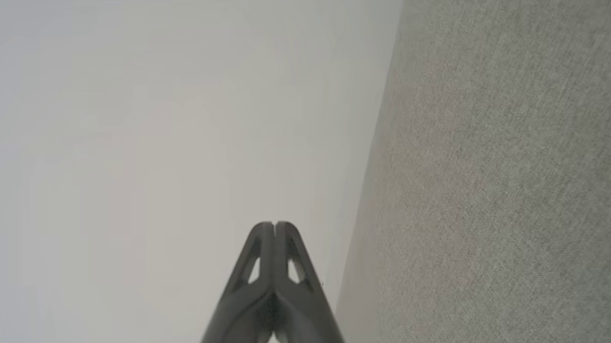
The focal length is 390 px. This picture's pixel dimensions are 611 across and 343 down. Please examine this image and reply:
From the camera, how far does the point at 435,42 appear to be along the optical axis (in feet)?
0.867

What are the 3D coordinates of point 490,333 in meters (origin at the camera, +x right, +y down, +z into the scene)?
(0.092, 0.081, 0.194)

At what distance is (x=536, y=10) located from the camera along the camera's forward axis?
0.177 meters

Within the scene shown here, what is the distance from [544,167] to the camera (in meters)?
0.168

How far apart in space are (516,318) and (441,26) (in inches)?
7.02

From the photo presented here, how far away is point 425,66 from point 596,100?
0.453 feet

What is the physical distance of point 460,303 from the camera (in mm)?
219

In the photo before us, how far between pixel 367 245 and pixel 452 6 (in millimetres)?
223

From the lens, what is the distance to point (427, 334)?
25.2 centimetres

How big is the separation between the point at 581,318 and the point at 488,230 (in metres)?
0.059

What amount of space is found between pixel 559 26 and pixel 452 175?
93 millimetres

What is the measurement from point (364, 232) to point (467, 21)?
0.748 feet

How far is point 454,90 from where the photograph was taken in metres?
0.236

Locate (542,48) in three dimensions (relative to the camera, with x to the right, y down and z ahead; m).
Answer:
(0.100, -0.052, 0.173)

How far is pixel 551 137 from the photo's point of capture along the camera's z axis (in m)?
0.165

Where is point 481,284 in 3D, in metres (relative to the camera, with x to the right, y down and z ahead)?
(0.090, 0.058, 0.201)

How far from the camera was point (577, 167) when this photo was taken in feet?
0.502

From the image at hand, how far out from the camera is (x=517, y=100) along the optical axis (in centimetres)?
18.5
